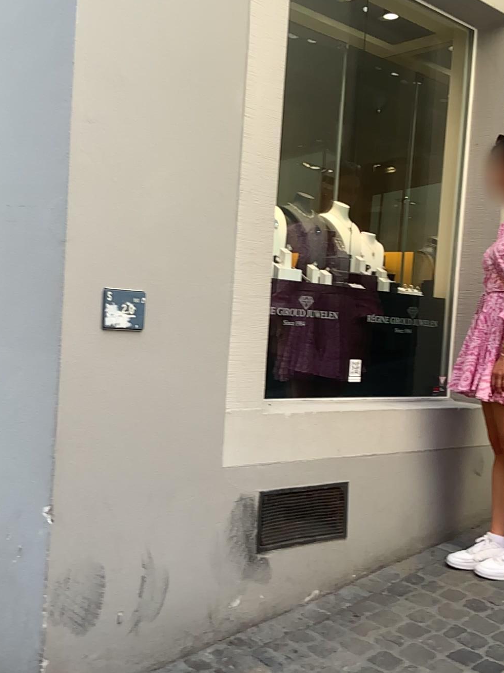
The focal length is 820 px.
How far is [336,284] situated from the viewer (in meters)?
3.66

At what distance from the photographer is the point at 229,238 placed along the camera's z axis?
106 inches

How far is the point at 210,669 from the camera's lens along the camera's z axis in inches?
99.6

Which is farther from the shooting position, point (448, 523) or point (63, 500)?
point (448, 523)

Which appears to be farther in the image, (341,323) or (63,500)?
(341,323)

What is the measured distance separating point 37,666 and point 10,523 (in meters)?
0.41

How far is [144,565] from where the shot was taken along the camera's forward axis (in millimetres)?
2517

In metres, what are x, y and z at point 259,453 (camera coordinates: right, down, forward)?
(0.03, 0.41, 2.83)

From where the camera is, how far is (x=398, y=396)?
11.3 ft

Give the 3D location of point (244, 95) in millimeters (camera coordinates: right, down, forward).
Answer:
(-23, -781, 2704)

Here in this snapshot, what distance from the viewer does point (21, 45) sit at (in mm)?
2425

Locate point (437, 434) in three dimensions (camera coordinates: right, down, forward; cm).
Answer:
(79, 42, 350)

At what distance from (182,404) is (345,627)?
98 cm

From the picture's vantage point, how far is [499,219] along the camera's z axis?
145 inches

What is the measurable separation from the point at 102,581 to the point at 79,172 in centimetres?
118

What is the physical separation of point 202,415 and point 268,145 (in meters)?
0.92

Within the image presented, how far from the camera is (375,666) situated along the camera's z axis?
257 centimetres

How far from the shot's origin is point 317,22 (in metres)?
4.00

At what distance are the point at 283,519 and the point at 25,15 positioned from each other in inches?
72.3

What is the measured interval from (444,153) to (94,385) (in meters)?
2.41
